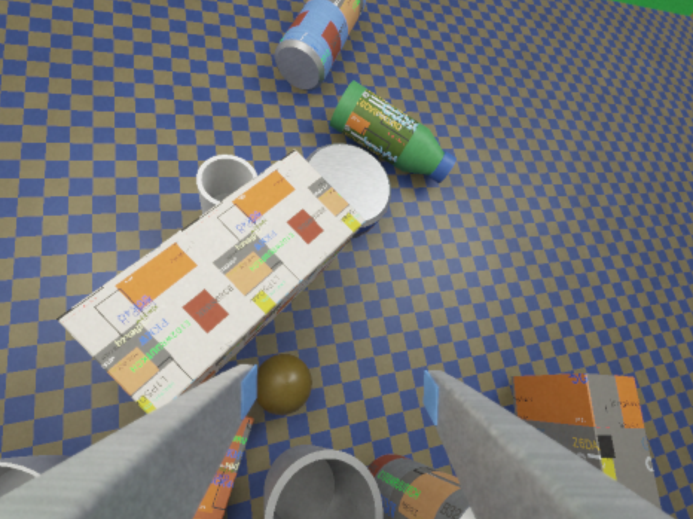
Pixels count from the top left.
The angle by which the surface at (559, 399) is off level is 90°.
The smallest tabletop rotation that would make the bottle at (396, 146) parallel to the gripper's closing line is 25°.
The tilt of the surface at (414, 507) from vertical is 0°.
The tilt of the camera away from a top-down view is 25°.
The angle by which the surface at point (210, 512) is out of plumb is 90°.
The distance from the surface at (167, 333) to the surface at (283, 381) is 4 inches.
